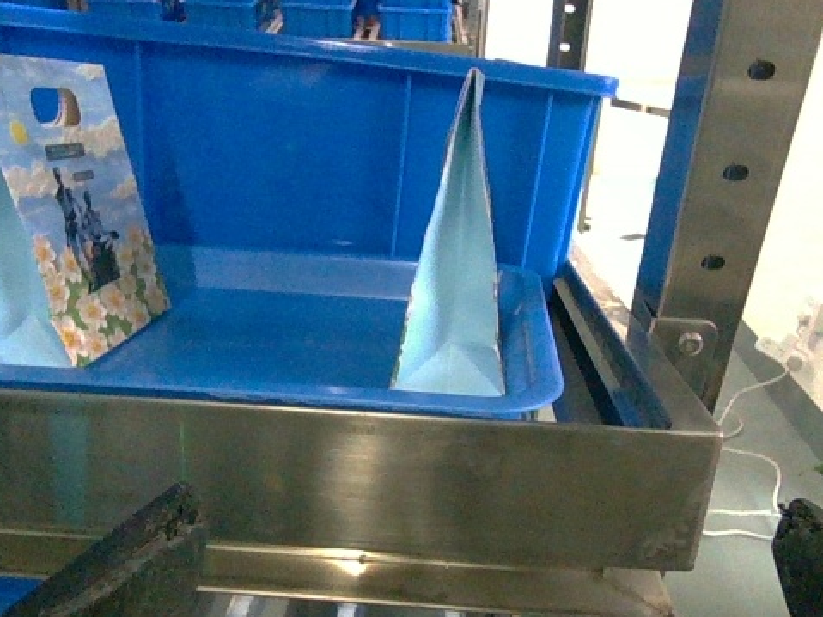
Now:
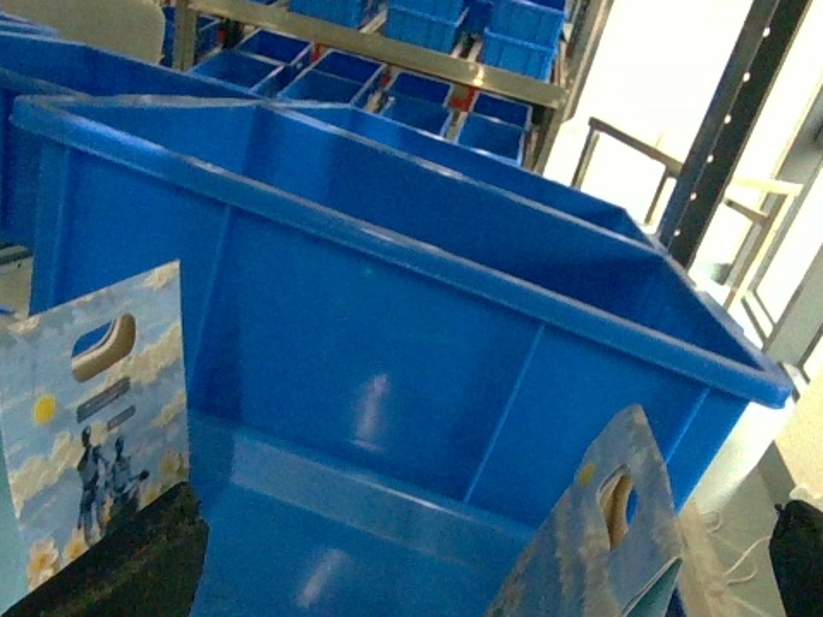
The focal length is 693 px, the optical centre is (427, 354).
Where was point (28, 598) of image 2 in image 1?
on the gripper
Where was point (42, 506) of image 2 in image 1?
[34, 209]
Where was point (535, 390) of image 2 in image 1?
[421, 140]
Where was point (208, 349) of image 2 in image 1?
[154, 183]
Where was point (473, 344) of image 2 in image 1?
[361, 113]
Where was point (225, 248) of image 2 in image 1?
[145, 86]
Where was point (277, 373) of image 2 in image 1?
[214, 188]
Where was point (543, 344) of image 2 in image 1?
[415, 96]
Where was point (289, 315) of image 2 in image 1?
[210, 131]
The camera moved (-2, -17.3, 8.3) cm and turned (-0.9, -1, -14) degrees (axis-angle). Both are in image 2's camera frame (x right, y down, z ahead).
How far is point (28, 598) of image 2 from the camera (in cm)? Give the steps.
Match in image 1: it moves with the camera, so can't triangulate
Depth by eye ~ 7.4 cm
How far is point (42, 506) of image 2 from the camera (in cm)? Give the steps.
Match in image 1: (34, 209)
Lens distortion: small
Without the rotation = (34, 209) rotated by (0.9, 1, 14) degrees = (96, 110)
Disparity in y = 110 - 506 = -396 px
Pixels from centre = 110 - 354 = -244 px
Depth = (focal length * move down - pixels from centre * move ahead) / disparity = (693 * (-17.3) - (-244) * 8.3) / (-396) = (-11988.9 - (-2025.2)) / (-396) = -9963.7 / (-396) = 25.2 cm
